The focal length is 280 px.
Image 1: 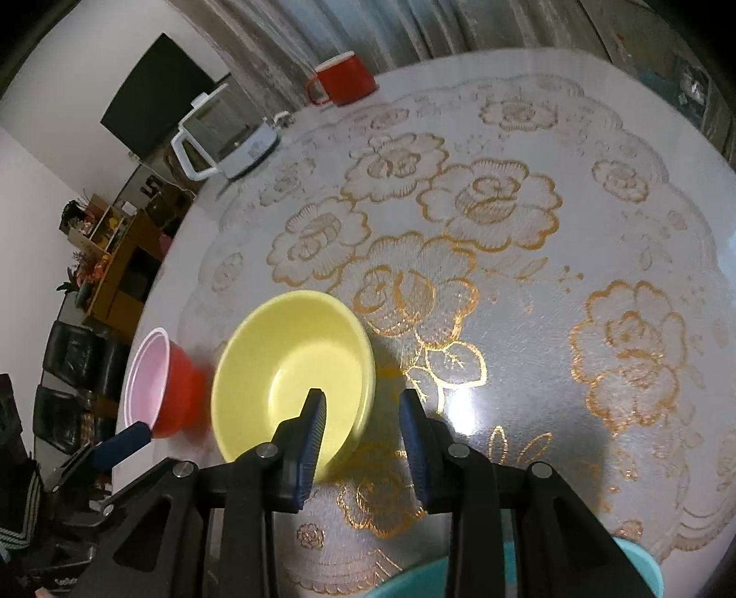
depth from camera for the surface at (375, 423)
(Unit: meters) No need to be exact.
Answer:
0.16 m
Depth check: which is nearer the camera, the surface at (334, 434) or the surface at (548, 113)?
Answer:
the surface at (334, 434)
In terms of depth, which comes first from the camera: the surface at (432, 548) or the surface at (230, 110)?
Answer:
the surface at (432, 548)
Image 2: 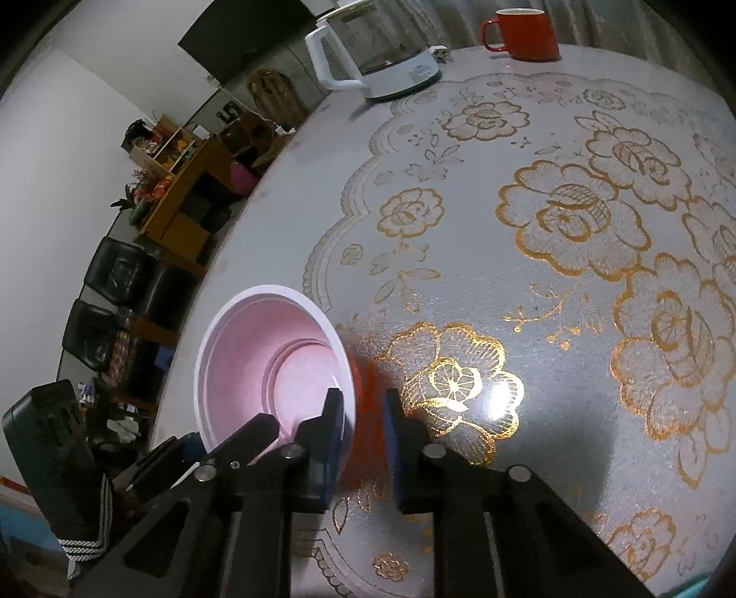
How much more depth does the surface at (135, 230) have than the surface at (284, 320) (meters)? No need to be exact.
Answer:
1.79 m
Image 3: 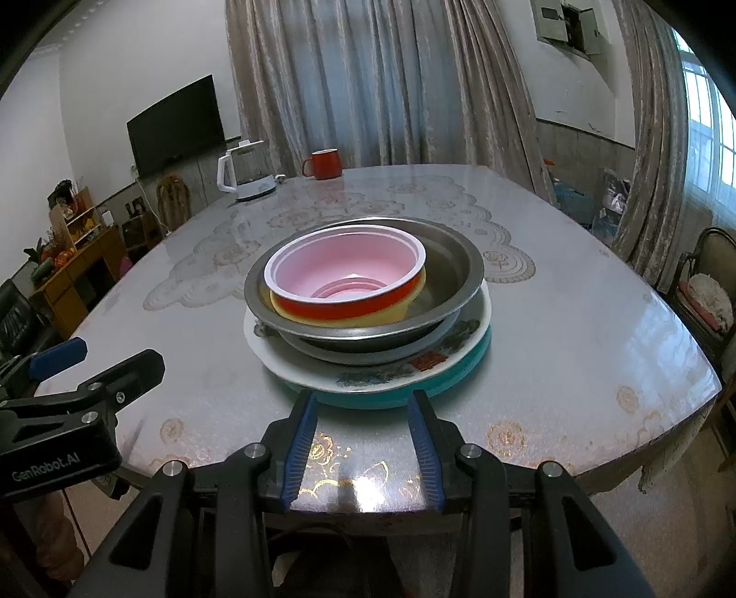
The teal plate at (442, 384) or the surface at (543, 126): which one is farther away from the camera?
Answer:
the surface at (543, 126)
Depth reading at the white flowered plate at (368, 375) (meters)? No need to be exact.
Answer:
0.17 m
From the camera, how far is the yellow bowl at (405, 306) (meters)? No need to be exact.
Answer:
0.18 m
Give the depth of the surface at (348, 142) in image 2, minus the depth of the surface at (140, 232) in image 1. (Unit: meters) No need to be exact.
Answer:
-1.71 m
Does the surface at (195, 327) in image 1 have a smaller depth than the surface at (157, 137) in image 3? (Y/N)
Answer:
Y
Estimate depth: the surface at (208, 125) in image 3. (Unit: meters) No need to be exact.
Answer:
1.55 m
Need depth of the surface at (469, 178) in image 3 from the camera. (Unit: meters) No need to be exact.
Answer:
0.66 m
